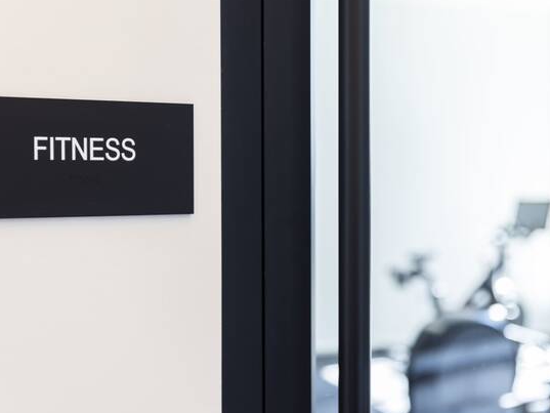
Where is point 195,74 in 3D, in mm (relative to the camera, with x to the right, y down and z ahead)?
(-76, -125, 604)

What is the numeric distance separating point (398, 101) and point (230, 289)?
302 millimetres

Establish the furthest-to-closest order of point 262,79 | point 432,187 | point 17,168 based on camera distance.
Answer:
1. point 432,187
2. point 262,79
3. point 17,168

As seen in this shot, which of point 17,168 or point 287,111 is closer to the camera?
point 17,168

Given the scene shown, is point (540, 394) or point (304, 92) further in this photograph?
point (540, 394)

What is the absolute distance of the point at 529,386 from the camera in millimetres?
828

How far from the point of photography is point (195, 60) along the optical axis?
605 millimetres

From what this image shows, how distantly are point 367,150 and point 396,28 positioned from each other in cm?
17

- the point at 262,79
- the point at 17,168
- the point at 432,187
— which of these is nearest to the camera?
the point at 17,168

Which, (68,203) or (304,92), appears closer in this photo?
(68,203)

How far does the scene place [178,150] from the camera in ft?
1.94

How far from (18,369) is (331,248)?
0.33m

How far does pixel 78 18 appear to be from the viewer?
56 centimetres

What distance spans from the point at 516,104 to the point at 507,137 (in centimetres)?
5

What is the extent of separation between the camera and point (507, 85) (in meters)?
0.82

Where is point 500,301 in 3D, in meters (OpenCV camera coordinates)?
(0.29, 0.12, 0.81)

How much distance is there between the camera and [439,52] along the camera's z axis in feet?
2.56

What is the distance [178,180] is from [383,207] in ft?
0.84

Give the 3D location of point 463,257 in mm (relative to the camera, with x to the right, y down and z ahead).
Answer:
(236, 64, 804)

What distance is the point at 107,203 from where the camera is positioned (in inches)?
22.4

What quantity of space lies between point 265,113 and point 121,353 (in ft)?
0.89

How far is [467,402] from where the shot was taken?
810 mm

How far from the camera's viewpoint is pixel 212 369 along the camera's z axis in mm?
617
